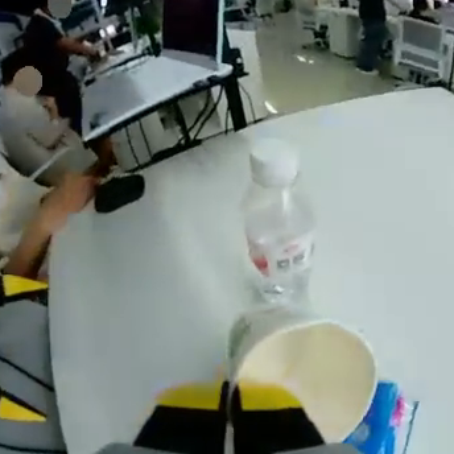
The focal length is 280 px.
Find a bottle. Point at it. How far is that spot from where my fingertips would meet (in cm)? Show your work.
Where the fingertips would meet: pixel (249, 370), depth ≈ 12.8 cm
Bottle: pixel (277, 213), depth ≈ 19.0 cm
Ahead = object depth - fingertip depth = 19.0 - 12.8 = 6.2 cm
Right of the fingertips ≈ 2.5 cm
Down from the fingertips ≈ -8.6 cm
Straight-line distance = √(ahead² + right² + down²) = √(6.2² + 2.5² + (-8.6)²) = 10.9 cm
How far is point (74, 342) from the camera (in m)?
0.310
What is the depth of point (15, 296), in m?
0.203
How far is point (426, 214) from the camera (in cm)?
32.4
